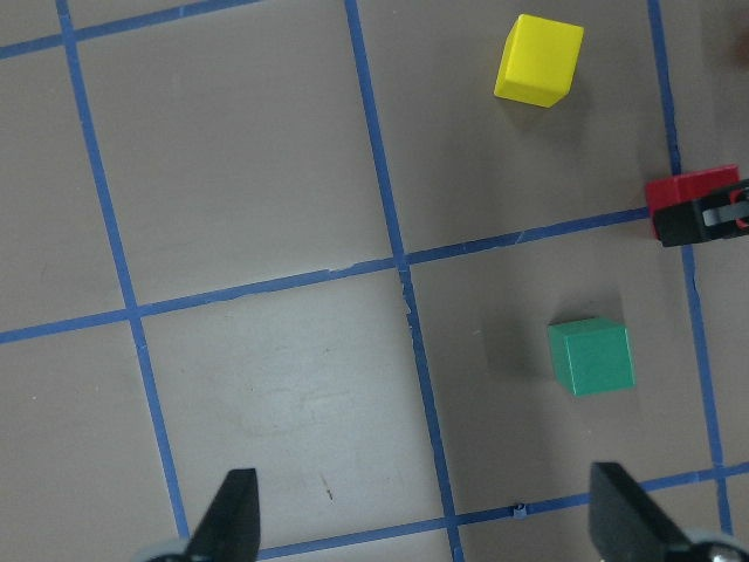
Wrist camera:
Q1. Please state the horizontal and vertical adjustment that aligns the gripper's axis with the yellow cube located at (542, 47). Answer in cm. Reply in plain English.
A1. The sideways and vertical offset from the gripper's axis to the yellow cube located at (542, 47) is 10.6 centimeters to the right and 20.2 centimeters up.

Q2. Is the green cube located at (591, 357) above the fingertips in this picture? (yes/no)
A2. Yes.

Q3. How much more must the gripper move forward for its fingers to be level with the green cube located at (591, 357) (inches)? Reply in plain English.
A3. The fingertips would draw even with the green cube located at (591, 357) after a forward move of 10.3 inches.

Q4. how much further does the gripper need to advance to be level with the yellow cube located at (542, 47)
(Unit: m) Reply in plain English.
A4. The approach-axis offset between the TCP and the yellow cube located at (542, 47) is 0.263 meters.

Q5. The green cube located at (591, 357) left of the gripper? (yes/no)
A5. no

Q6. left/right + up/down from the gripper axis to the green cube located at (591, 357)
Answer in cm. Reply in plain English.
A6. In the tool frame, pointing the fingers straight at the green cube located at (591, 357) calls for a shift of 15.2 centimeters to the right and 3.0 centimeters down.

